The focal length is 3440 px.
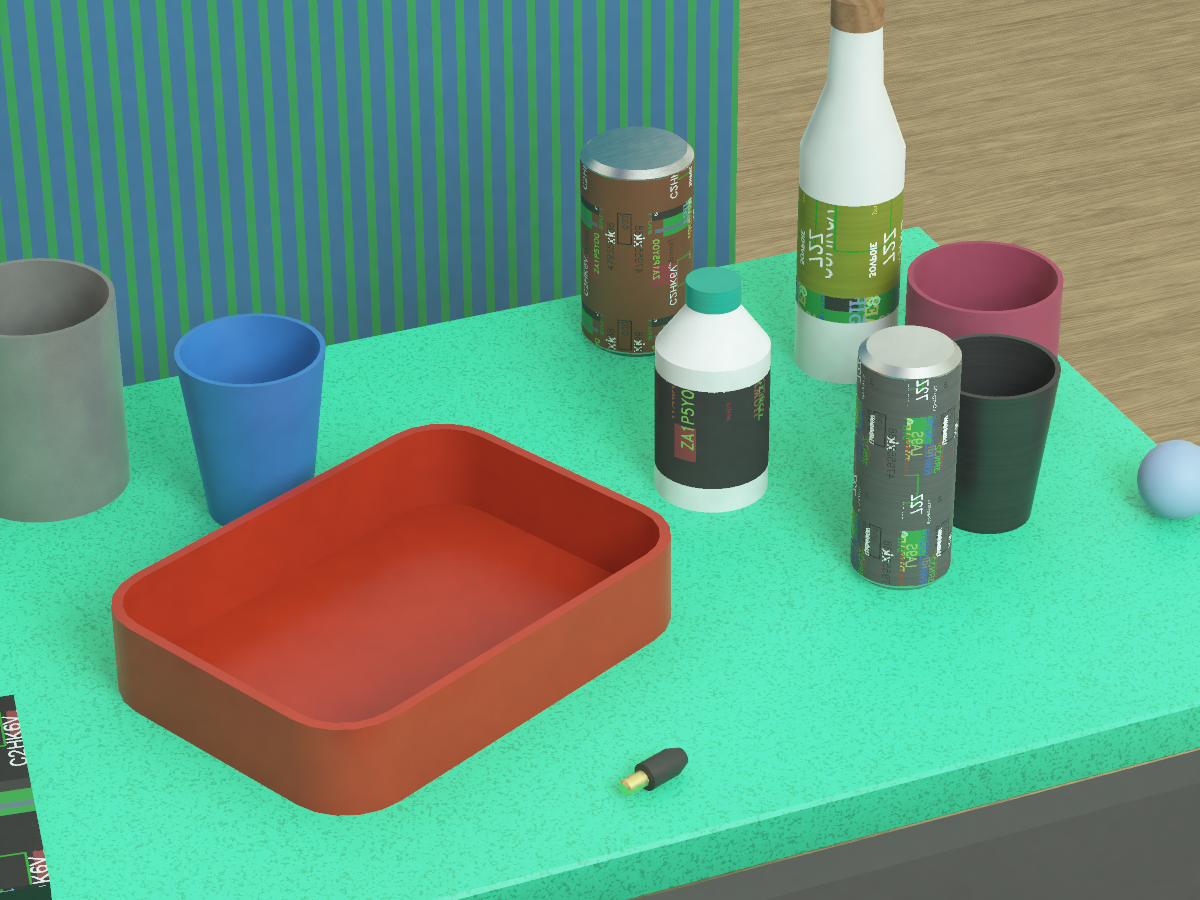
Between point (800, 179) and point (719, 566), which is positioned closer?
point (719, 566)

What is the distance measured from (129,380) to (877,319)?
604 mm

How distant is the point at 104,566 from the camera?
1.829 metres

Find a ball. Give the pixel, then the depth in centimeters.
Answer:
[1171, 479], 183.8 centimeters

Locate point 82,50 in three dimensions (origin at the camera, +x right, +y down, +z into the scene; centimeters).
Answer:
(-33.3, -25.7, 221.1)

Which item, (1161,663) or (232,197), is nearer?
(1161,663)

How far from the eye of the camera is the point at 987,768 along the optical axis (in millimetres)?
1680

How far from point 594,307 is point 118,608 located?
422 millimetres

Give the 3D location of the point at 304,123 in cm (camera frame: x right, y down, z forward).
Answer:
(-19.8, -21.8, 230.0)

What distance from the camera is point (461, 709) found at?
65.37 inches

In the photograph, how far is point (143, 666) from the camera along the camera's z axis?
1692 mm

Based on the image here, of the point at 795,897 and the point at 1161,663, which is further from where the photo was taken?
the point at 1161,663

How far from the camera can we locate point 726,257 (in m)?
2.487

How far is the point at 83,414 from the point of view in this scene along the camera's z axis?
1845 mm

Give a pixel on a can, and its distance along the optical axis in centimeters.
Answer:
(634, 236), 197.7 centimeters

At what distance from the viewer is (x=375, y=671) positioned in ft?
5.702

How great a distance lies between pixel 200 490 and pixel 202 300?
45.8 centimetres

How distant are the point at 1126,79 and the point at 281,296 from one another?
1.873 m

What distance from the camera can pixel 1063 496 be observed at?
1885 millimetres
